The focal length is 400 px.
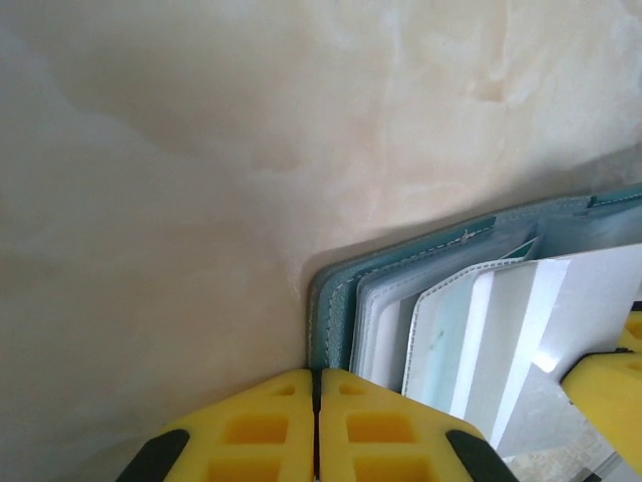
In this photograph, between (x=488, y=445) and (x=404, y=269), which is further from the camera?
(x=404, y=269)

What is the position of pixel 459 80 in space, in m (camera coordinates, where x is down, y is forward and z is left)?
(-0.034, 0.082, -0.031)

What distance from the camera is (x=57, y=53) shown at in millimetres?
45

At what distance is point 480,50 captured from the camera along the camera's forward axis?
8.2 centimetres

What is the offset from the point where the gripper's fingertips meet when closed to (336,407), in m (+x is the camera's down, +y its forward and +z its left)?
(-0.005, -0.022, -0.003)

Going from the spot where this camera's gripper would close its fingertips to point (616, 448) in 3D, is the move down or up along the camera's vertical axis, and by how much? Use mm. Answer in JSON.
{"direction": "down", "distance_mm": 26}

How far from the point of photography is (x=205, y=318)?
0.232 ft

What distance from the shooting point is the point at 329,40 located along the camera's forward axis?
6.3 cm

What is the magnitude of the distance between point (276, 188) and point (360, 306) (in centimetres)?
3.4

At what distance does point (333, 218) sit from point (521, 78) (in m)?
0.059

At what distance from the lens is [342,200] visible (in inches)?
3.05

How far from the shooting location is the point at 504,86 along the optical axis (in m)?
0.091

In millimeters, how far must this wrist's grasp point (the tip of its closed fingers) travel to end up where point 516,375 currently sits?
63

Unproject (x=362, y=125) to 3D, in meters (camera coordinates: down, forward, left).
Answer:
(-0.022, 0.073, -0.009)

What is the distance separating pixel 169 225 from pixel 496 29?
0.077m

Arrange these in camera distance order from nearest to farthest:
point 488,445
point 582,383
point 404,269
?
1. point 488,445
2. point 404,269
3. point 582,383

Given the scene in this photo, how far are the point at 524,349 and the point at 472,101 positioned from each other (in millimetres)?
71

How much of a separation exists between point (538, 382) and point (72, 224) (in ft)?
0.428

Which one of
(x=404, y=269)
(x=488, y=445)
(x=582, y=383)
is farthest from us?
(x=582, y=383)

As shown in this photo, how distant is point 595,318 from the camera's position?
116mm

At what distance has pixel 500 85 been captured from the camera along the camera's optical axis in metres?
0.090

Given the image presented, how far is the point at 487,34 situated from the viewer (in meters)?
0.081

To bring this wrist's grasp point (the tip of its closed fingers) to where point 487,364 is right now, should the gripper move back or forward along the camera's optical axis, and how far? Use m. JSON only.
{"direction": "forward", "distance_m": 0.018}

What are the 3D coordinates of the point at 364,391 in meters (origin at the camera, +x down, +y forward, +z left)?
(0.029, 0.078, -0.010)

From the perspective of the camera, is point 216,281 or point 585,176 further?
point 585,176

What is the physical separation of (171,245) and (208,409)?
0.031 meters
